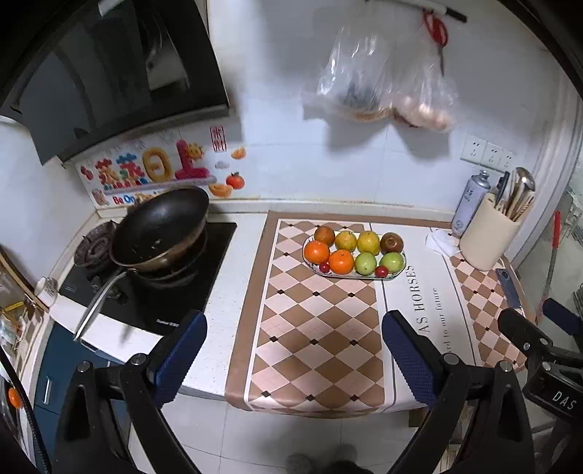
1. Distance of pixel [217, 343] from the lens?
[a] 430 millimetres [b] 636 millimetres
[a] 430 millimetres
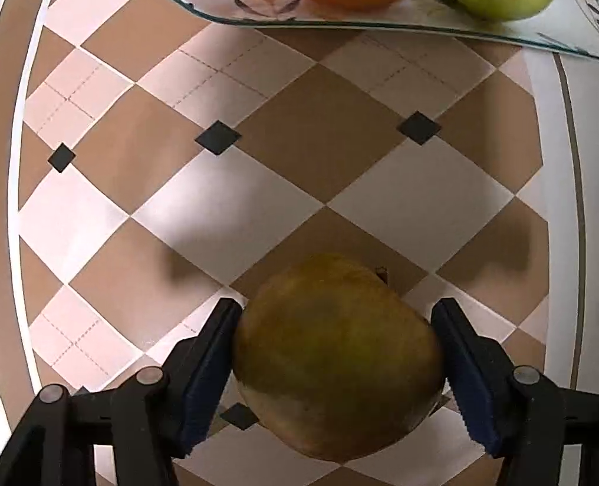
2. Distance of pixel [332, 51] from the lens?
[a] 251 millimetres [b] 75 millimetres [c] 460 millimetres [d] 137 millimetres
[d] 137 millimetres
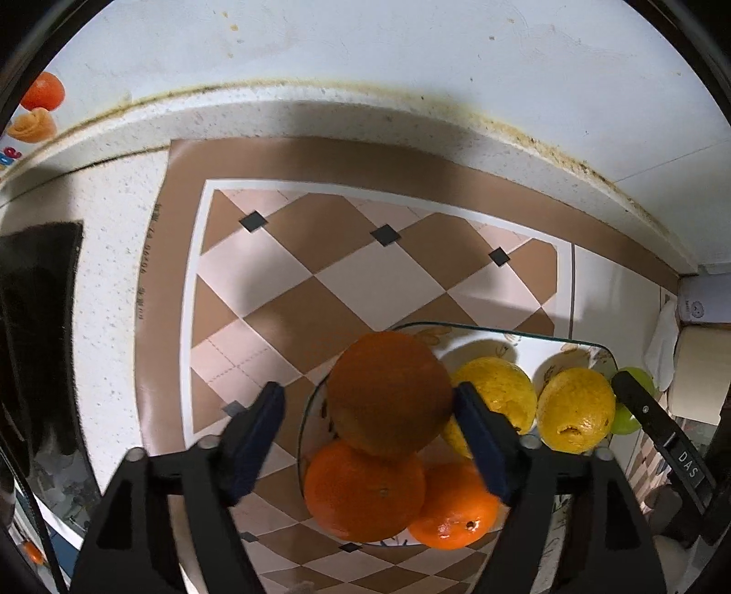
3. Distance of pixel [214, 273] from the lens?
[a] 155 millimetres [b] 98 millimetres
[a] 155 millimetres
